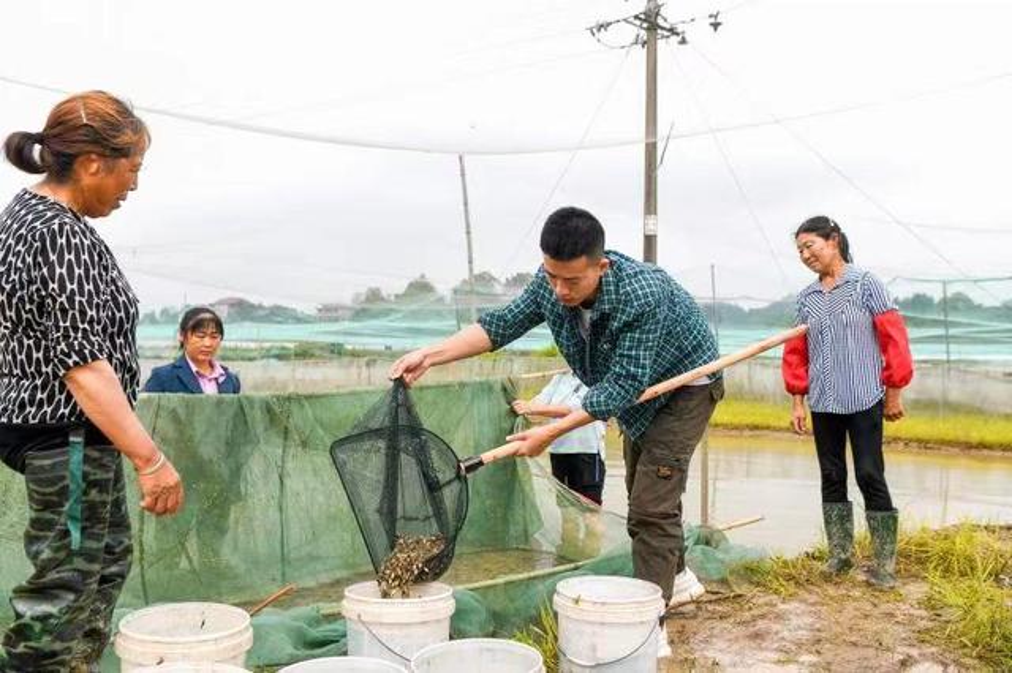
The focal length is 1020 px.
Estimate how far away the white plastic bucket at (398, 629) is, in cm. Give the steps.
Endpoints: (341, 610), (455, 610)
True size: about 34.4 cm
Apparent size = 455 - 341 = 114 px
Depth = focal length * true size / apparent size = 1020 * 34.4 / 114 = 307.8 cm
